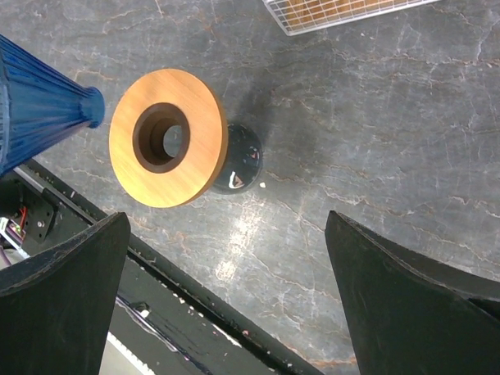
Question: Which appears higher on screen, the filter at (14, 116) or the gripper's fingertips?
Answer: The filter at (14, 116).

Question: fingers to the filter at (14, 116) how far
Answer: 13.1 centimetres.

